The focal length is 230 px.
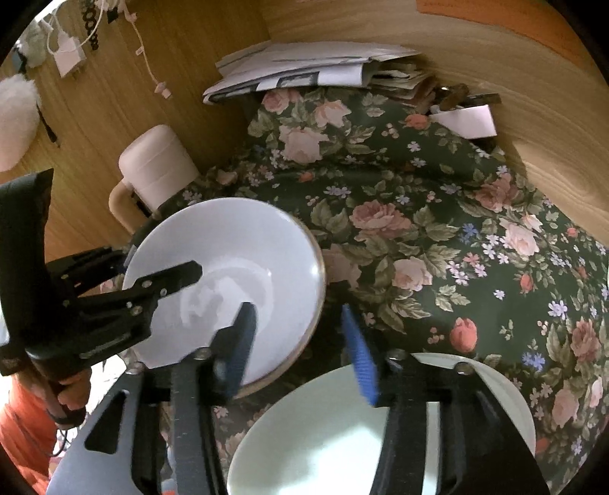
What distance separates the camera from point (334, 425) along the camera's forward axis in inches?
4.54

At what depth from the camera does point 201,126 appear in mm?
283

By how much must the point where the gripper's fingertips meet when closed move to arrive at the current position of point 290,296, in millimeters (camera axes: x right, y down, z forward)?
(-6, -9, 12)

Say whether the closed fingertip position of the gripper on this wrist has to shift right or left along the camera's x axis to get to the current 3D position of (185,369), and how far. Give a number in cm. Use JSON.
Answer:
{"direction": "left", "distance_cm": 3.8}

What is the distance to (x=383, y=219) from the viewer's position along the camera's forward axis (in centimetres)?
21.9

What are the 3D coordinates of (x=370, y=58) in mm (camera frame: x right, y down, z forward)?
(60, -159, 138)

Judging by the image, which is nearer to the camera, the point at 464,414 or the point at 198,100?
the point at 464,414

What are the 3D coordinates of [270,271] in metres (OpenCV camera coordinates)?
(-0.018, 0.013, 0.158)

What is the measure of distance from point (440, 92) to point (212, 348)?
0.329m

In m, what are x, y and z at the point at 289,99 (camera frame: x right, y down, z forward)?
(-0.009, -0.160, 0.210)

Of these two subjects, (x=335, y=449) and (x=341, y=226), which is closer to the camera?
(x=335, y=449)

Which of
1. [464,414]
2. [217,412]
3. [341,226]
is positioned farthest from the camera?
[341,226]

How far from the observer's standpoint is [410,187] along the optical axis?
0.765ft

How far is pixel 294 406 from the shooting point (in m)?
0.113

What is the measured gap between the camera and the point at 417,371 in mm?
63

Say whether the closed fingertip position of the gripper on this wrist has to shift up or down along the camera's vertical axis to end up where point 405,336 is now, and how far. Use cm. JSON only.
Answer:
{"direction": "down", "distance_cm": 2.6}

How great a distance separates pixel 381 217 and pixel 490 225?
0.392 feet

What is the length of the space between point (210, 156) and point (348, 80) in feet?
0.769

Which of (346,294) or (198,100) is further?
(198,100)

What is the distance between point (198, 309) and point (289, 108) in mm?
212

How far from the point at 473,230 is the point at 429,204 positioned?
55 mm

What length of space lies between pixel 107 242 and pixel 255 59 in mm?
337

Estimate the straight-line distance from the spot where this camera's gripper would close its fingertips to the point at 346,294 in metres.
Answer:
0.068

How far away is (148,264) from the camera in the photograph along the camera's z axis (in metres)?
0.148

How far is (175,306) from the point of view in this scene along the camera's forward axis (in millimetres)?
155

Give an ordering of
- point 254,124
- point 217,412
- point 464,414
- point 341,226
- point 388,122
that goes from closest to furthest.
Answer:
point 464,414
point 217,412
point 388,122
point 341,226
point 254,124

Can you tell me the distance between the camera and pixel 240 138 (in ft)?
1.102
